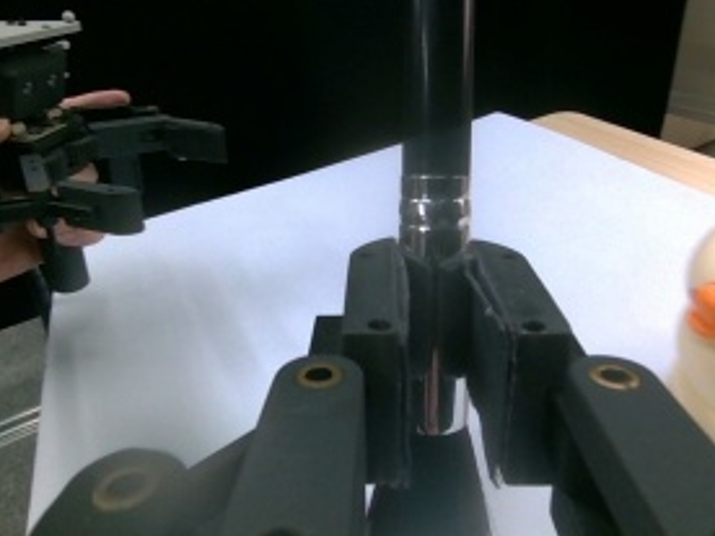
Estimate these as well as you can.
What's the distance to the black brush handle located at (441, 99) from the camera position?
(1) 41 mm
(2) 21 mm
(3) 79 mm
3

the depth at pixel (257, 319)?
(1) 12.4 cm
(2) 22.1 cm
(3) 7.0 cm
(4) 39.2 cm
4

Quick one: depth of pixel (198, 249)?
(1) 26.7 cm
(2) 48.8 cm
2

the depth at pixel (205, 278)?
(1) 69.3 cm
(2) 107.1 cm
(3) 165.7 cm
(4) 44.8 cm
4

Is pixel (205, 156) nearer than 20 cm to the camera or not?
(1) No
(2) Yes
1

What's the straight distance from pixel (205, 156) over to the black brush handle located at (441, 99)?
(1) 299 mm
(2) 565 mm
1

